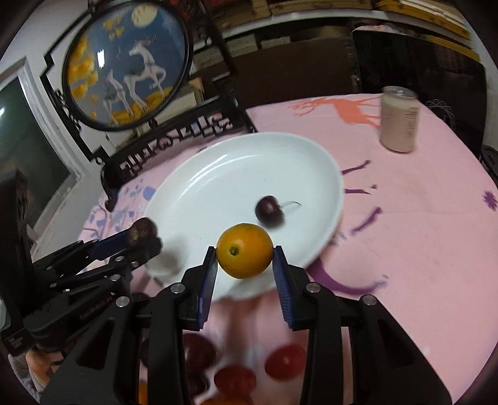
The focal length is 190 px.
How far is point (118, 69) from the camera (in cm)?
24.7
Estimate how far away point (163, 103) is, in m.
0.328
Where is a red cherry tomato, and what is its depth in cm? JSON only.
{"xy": [286, 363], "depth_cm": 9.6}
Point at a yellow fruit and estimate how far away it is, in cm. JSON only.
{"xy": [244, 248], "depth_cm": 11.1}
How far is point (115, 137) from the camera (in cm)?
110.4
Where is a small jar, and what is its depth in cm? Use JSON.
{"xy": [400, 134], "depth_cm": 19.2}
